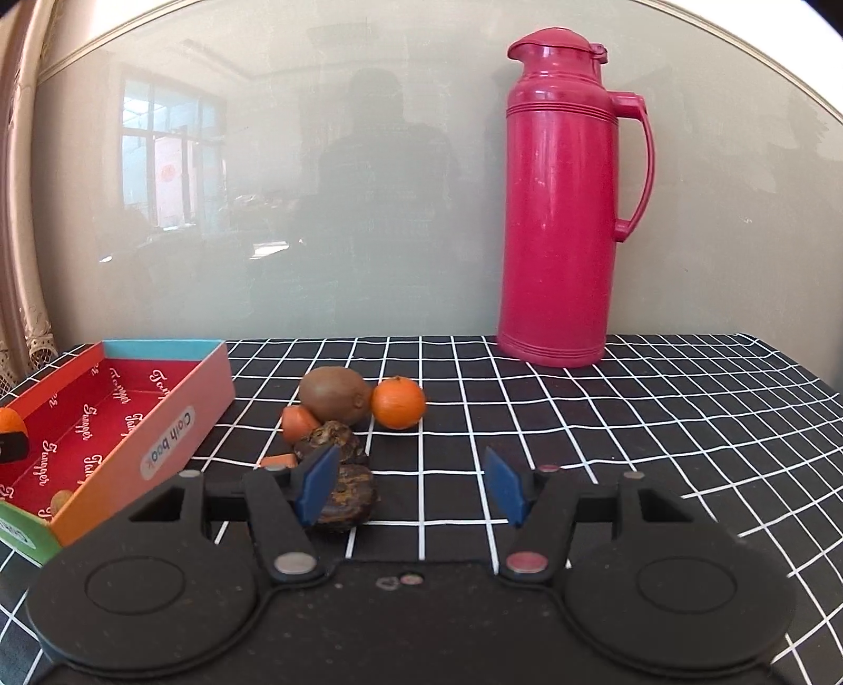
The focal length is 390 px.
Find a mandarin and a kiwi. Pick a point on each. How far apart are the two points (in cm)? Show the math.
Mandarin: pixel (398, 403), depth: about 29.1 cm
Kiwi: pixel (332, 395), depth: about 28.5 cm
Difference in the image plane: about 4.9 cm
Depth difference = 29.1 - 28.5 = 0.6 cm
Total distance = sqrt(difference in the image plane^2 + depth difference^2) = sqrt(4.9^2 + 0.6^2) = 4.9 cm
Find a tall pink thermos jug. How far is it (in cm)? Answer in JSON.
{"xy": [564, 211], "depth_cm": 35.8}
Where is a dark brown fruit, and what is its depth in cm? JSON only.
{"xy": [348, 496], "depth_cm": 19.9}
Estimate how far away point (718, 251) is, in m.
0.469
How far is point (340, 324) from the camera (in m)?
0.527
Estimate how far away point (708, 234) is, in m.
0.462
